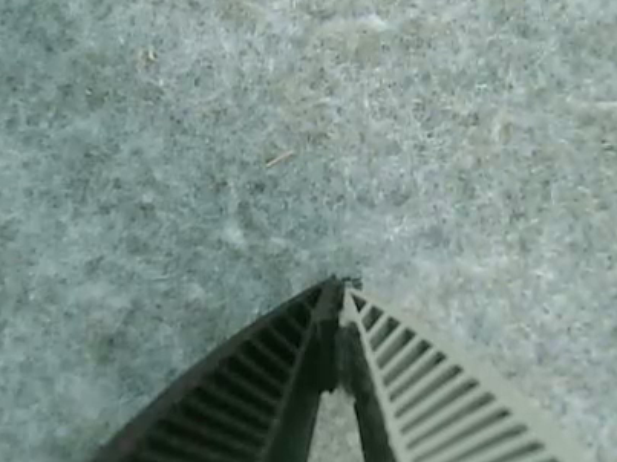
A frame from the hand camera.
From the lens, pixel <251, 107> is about 5.5 inches away.
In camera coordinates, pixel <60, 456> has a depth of 5.5 inches.
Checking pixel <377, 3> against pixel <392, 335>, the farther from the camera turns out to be pixel <377, 3>.
